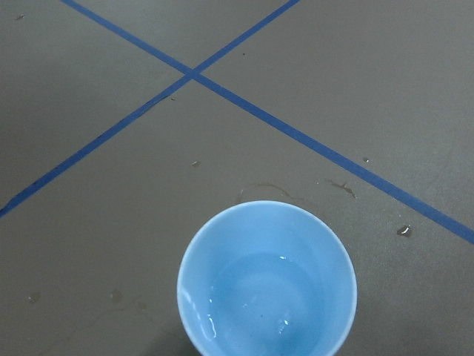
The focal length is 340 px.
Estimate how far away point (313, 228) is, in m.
0.17
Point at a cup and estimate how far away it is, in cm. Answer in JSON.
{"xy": [267, 287], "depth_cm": 21.3}
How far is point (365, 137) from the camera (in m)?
0.29
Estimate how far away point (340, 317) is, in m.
0.15
